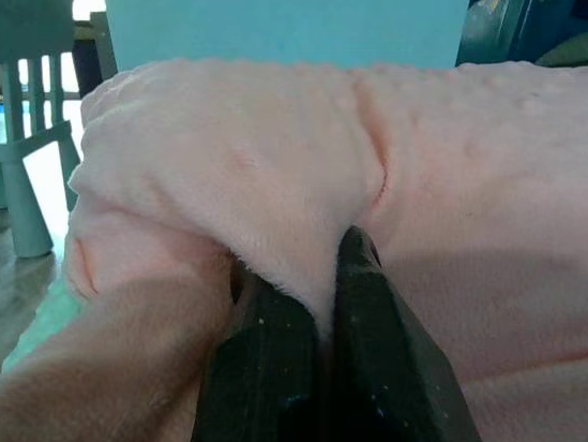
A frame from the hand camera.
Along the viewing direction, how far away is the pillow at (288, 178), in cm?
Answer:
8.1cm.
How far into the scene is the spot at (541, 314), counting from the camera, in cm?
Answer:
9.4cm.
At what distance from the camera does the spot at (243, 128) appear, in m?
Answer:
0.092m.
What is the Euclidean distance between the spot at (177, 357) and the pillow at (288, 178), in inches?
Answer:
1.5in.
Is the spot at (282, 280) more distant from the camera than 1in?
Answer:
Yes.
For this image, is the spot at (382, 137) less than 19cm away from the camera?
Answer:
Yes.
